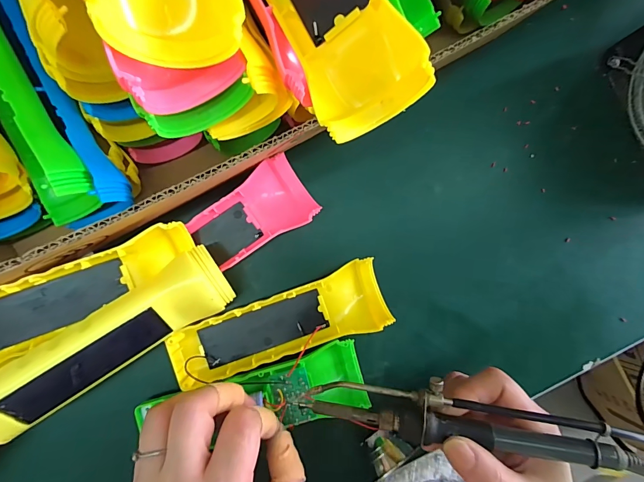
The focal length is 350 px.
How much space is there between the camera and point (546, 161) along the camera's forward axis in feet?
0.967

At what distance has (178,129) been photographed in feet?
0.535

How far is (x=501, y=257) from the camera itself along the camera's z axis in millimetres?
291

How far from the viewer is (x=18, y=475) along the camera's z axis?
239mm

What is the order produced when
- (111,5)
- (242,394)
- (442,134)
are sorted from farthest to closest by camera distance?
(442,134), (242,394), (111,5)

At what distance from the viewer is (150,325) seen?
224mm

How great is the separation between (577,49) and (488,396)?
296mm

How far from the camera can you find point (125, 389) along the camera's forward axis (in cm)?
25.9

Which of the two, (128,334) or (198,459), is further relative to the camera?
(128,334)

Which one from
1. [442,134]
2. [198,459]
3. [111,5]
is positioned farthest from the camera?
[442,134]

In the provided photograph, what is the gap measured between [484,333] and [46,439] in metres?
0.333

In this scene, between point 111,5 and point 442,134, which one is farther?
point 442,134

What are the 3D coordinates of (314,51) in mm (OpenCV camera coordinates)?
(-3, -88, 162)

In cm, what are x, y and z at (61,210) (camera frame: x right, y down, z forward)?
(-15.2, -1.8, 20.4)

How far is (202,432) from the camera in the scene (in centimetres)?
18.6

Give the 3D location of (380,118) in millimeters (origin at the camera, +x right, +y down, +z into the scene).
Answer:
(28, -60, 170)

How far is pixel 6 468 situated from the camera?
23.4 cm

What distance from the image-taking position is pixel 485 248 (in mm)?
290

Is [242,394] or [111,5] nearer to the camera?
[111,5]

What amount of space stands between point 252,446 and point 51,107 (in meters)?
0.207

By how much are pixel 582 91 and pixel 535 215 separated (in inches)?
4.57

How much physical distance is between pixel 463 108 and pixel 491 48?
0.180 ft

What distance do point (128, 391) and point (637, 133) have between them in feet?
1.518
